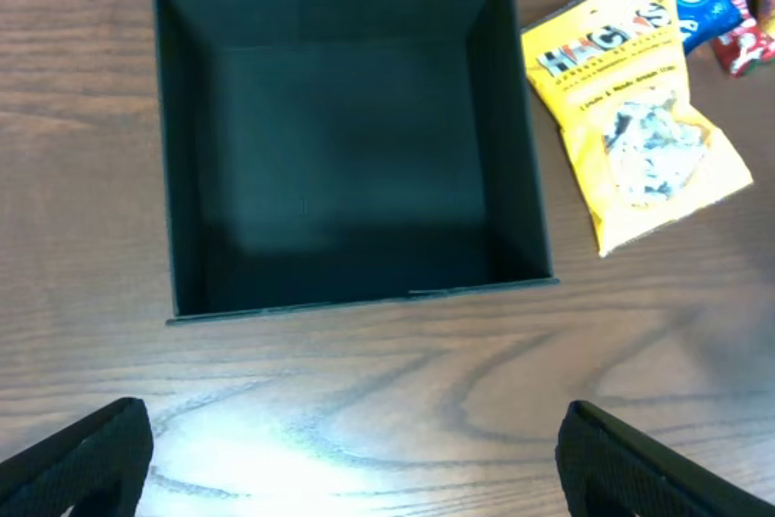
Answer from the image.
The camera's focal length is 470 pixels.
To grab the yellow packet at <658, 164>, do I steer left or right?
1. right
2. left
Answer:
1
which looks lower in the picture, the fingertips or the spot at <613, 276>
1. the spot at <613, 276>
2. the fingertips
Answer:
2
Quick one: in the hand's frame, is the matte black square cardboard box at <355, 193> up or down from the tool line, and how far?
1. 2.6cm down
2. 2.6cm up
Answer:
1
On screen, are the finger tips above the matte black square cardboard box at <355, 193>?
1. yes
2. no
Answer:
2
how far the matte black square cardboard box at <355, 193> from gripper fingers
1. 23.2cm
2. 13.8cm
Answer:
1
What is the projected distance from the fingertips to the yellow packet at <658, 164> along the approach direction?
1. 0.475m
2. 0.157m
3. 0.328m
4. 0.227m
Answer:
4
